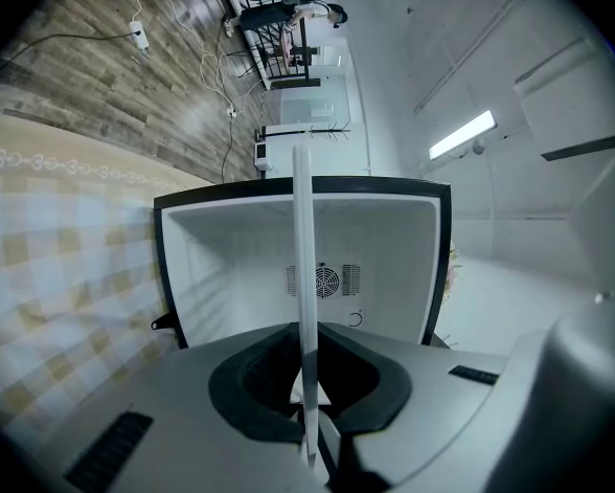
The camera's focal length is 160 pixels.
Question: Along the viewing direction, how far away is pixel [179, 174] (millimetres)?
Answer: That's 271 millimetres.

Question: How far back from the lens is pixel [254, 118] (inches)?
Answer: About 92.6 inches.

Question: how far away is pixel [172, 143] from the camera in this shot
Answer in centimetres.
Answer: 86.4 centimetres.

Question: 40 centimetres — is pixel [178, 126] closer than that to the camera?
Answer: No.

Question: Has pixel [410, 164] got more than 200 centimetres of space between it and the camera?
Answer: Yes.

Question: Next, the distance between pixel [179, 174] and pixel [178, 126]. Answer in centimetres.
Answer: I get 129.2 centimetres.

